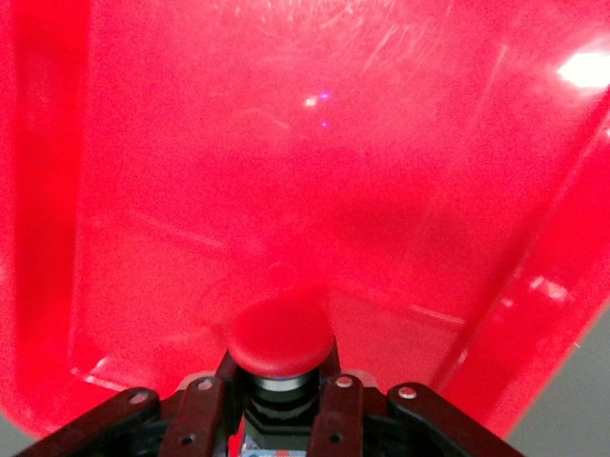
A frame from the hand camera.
* **the red-capped button at x=280, y=338 breadth:** 37 mm
* **the red-capped button at x=280, y=338 depth value:** 127 mm
